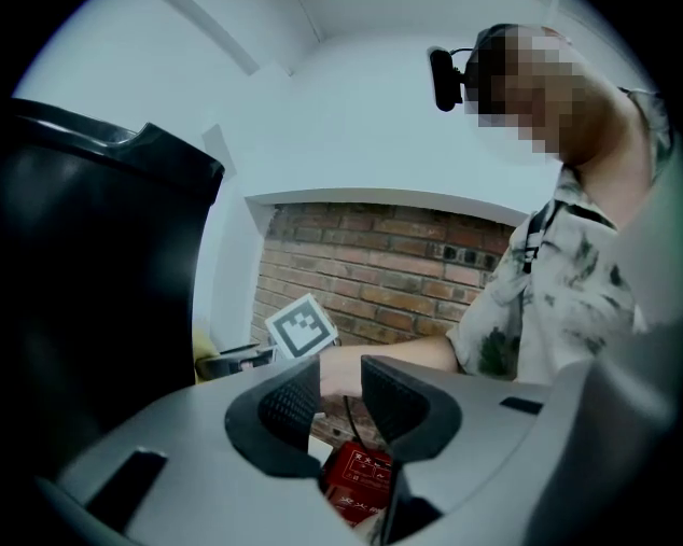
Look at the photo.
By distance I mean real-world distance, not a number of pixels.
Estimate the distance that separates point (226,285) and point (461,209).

Around 33.6 in.

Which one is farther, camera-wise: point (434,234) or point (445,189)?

point (434,234)

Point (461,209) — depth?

Somewhere near 14.4 in.

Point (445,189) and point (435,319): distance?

14.5 in or so.

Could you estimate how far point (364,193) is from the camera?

Around 16.9 in.

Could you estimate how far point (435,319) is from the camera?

It's about 17.6 in away.

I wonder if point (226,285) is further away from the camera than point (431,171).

Yes

